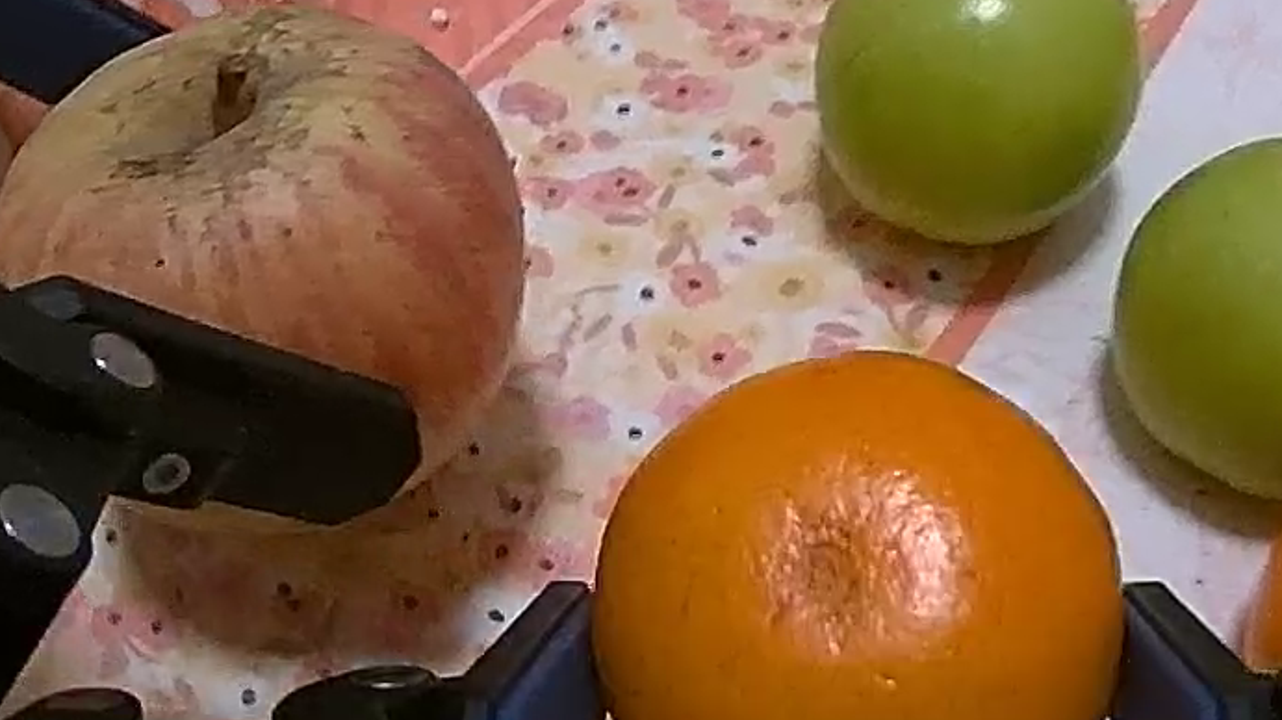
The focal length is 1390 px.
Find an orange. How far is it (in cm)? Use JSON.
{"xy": [861, 585], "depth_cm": 12.0}
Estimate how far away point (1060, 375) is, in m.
0.225
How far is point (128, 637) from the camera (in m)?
0.186
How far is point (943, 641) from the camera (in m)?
0.118
